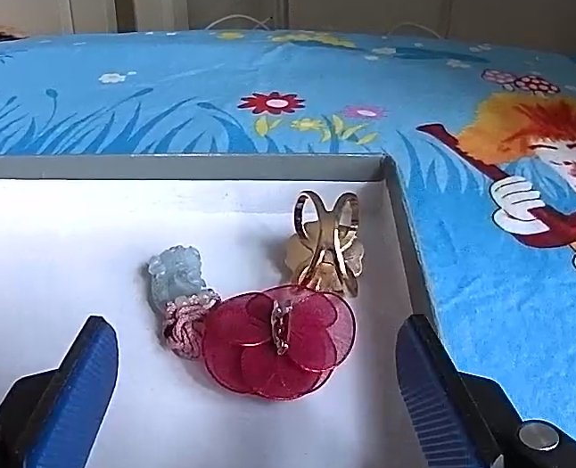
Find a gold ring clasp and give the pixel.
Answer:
(325, 242)

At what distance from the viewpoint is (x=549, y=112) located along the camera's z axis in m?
0.357

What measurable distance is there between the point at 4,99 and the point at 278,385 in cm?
32.7

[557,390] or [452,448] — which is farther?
[557,390]

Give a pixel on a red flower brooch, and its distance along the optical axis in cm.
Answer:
(281, 344), 17.1 cm

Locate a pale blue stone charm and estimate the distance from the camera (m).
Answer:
[176, 277], 0.208 m

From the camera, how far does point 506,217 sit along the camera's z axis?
0.861ft

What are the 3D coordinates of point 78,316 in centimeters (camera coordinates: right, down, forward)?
(-8.3, 3.4, 20.6)

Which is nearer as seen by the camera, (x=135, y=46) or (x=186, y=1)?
(x=135, y=46)

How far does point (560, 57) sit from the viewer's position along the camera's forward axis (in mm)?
447

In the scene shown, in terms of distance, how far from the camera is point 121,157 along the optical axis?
24.3 centimetres

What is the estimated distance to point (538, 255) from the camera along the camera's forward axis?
24.1 cm

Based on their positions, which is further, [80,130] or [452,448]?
[80,130]

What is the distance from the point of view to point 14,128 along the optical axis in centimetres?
33.7

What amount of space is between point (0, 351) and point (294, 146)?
7.63 inches

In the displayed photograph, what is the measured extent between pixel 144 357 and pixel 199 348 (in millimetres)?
24

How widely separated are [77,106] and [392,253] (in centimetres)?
25.5

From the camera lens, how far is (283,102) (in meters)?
0.357

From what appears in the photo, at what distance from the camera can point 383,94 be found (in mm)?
367

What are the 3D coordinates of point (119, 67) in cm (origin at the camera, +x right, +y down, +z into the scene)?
(-13.2, -13.0, 40.4)

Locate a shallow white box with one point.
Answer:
[135, 450]
